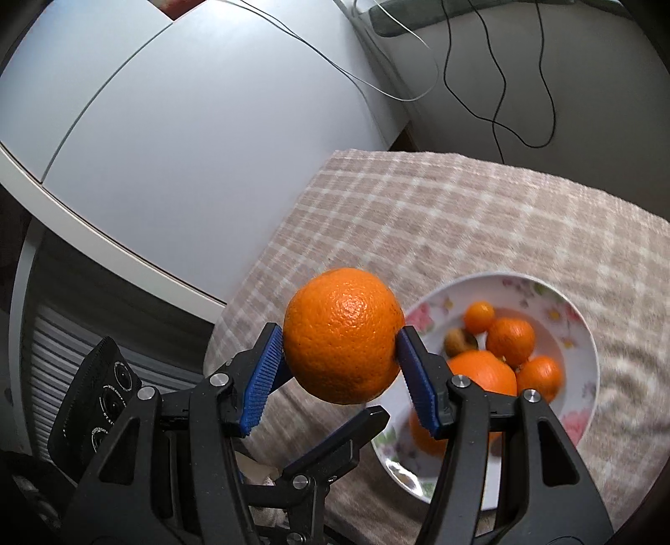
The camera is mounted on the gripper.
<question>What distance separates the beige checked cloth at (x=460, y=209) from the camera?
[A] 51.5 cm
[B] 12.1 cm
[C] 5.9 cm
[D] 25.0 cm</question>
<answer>[D]</answer>
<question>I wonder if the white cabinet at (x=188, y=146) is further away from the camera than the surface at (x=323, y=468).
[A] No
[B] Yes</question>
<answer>[B]</answer>
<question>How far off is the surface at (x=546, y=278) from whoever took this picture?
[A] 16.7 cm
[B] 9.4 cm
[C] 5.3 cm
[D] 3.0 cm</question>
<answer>[A]</answer>
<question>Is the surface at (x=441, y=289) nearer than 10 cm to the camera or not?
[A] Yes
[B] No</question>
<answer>[B]</answer>
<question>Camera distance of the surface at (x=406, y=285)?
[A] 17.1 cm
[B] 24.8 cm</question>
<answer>[B]</answer>
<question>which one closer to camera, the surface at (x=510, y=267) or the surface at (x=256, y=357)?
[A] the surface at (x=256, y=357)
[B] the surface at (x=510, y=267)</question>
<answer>[A]</answer>
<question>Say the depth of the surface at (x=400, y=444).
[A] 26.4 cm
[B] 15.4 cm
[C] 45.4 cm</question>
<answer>[B]</answer>
